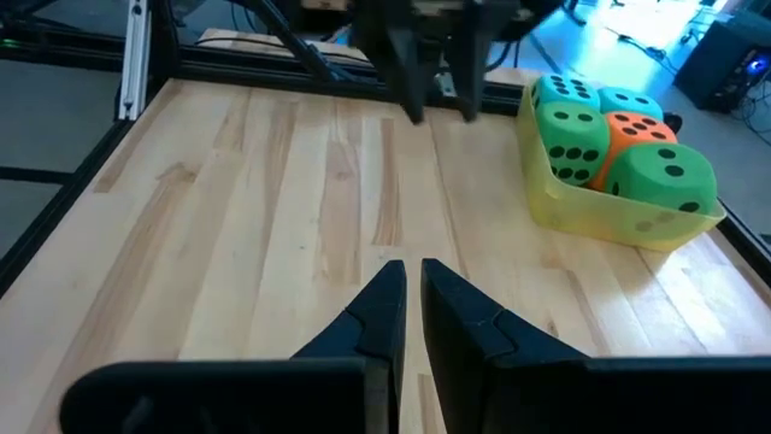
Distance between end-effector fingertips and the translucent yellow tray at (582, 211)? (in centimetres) 36.5 cm
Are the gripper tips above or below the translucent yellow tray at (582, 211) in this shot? below
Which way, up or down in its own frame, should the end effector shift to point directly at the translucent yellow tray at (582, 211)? down
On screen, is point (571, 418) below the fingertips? yes
